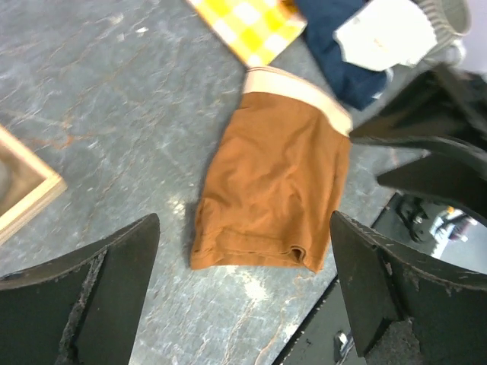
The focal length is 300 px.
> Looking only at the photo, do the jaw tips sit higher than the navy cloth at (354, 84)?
Nope.
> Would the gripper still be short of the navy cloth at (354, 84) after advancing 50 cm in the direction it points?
Nope.
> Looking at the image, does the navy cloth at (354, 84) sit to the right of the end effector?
Yep.
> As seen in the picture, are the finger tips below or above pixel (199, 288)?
Above.
